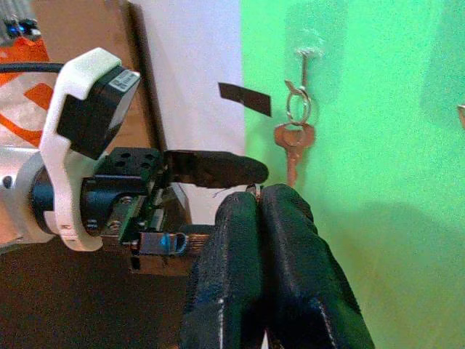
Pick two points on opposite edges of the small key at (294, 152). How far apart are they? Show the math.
Real span ≈ 3.8 cm
Opposite edges: (294, 129), (294, 183)
Span in the image = 183 − 129 = 54 px
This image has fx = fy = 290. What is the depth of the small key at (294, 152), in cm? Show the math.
Distance from the camera = focal length × real span ÷ span in the image = 290 × 3.8 ÷ 54 = 20.4 cm
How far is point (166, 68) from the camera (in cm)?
54.1
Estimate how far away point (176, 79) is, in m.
0.487
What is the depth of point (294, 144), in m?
0.190
